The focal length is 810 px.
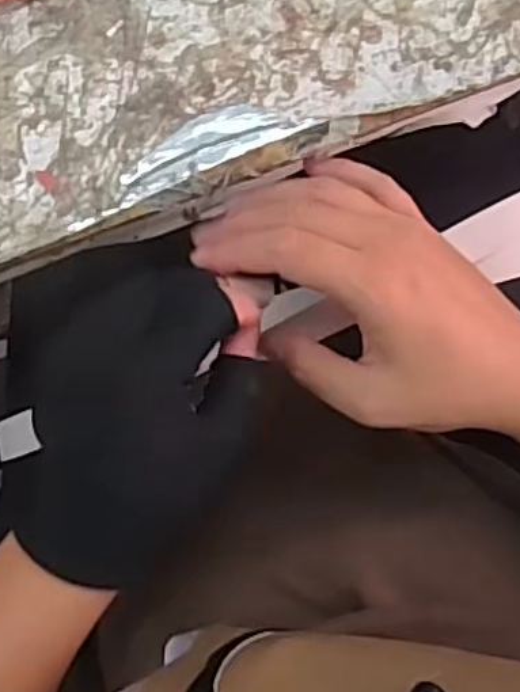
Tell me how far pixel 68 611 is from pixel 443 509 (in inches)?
6.67

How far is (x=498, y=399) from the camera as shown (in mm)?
330

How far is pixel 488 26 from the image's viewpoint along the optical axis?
34.7cm

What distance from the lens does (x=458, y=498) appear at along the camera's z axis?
392 millimetres

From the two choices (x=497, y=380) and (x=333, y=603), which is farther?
(x=333, y=603)

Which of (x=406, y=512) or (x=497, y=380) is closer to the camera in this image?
(x=497, y=380)

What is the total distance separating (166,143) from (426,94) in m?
0.120

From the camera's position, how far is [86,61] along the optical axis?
1.170 ft

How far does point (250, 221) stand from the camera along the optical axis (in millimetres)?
346

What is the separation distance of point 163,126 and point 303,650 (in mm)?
219

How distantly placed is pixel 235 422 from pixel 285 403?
0.245ft

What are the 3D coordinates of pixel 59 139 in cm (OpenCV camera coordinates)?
(-9.3, -9.5, 36.1)

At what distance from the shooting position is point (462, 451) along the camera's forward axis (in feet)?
1.354

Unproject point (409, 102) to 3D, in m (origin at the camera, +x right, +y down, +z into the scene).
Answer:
(0.067, -0.110, 0.352)

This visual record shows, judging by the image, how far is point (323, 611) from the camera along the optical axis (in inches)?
14.22

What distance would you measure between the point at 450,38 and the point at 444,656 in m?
0.248

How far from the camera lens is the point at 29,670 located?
34.1cm

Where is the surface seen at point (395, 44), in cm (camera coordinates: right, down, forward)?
(6.2, -13.7, 35.0)

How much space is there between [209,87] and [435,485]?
21.4cm

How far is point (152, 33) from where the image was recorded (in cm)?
35.3
